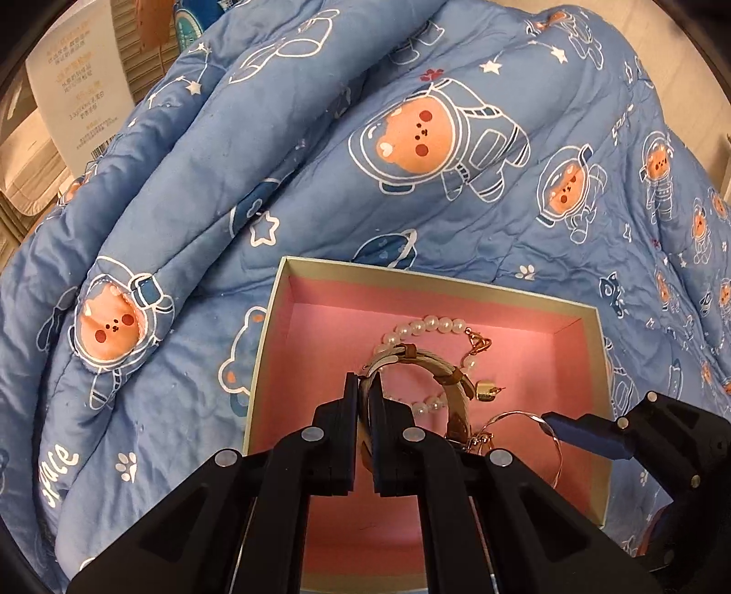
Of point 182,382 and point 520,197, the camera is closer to point 182,382.
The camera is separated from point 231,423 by 13.2 cm.
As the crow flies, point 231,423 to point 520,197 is 24.1 cm.
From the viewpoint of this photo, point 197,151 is 9.8 cm away.
